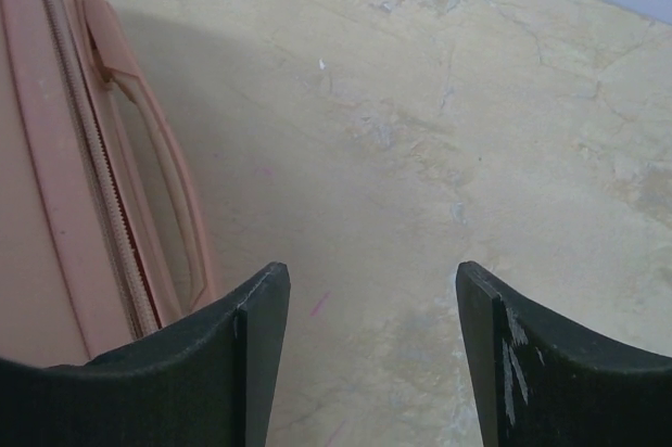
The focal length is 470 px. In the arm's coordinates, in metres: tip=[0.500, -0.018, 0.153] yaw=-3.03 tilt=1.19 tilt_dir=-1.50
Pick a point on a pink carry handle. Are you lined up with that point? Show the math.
Pink carry handle: at (115, 61)
Going straight down, the gripper lands at: (349, 358)
Gap right in the image: about -0.135 m
Gap up in the image: about 0.147 m
Image right, in the arm's axes = (cos(yaw), sin(yaw)) = (cos(-3.03), sin(-3.03)) = (-0.994, -0.111)
Image up, in the arm's axes = (-sin(yaw), cos(yaw)) = (0.111, -0.994)
Move = gap right * image right + gap up * image up = -0.135 * (-0.994, -0.111) + 0.147 * (0.111, -0.994) = (0.151, -0.131) m
New position = tip + move = (0.500, -0.018) + (0.151, -0.131) = (0.651, -0.149) m
Distance to move = sqrt(0.151^2 + (-0.131)^2) = 0.200 m
Lined up (within 0.02 m)? 0.200 >= 0.02, so no
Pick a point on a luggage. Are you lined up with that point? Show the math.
Luggage: at (10, 51)
Going straight down, the gripper lands at: (349, 358)
Gap right in the image: about -0.163 m
Gap up in the image: about 0.119 m
Image right, in the arm's axes = (cos(yaw), sin(yaw)) = (cos(-3.03), sin(-3.03)) = (-0.994, -0.111)
Image up, in the arm's axes = (-sin(yaw), cos(yaw)) = (0.111, -0.994)
Move = gap right * image right + gap up * image up = -0.163 * (-0.994, -0.111) + 0.119 * (0.111, -0.994) = (0.175, -0.100) m
New position = tip + move = (0.500, -0.018) + (0.175, -0.100) = (0.675, -0.118) m
Distance to move = sqrt(0.175^2 + (-0.100)^2) = 0.202 m
Lined up (within 0.02 m)? 0.202 >= 0.02, so no
